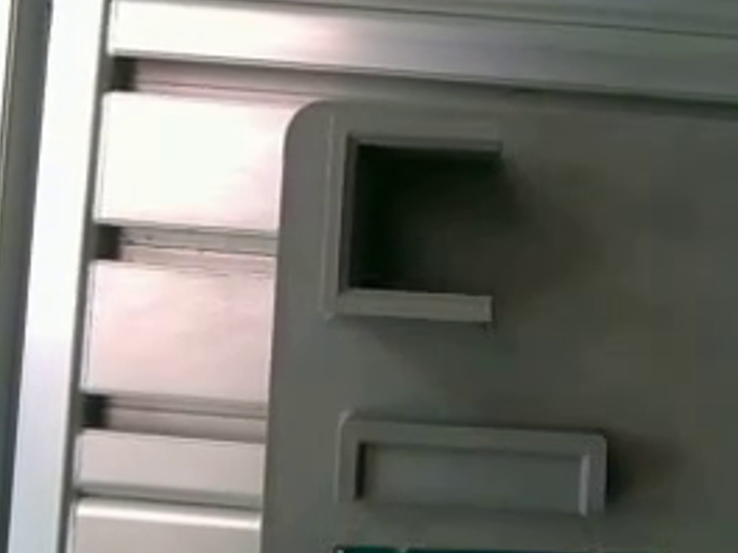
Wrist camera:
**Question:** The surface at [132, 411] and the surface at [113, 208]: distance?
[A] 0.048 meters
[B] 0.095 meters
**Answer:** A

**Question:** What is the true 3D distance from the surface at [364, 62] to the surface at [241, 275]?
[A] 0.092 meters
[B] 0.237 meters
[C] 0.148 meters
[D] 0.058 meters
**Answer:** D

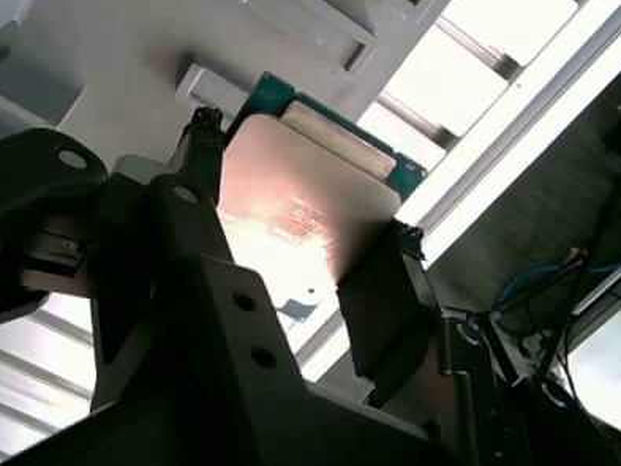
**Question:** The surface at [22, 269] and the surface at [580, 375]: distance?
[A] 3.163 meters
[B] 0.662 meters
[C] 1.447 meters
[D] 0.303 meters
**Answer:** C

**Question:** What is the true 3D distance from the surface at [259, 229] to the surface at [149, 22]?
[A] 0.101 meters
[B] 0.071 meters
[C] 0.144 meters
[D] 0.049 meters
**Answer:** C

